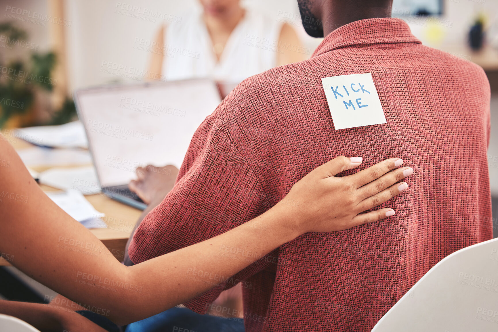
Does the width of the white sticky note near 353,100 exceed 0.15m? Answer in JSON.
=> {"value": false}
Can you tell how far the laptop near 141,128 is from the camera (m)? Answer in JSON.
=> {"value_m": 1.26}
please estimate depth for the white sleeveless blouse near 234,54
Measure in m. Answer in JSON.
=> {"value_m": 2.14}
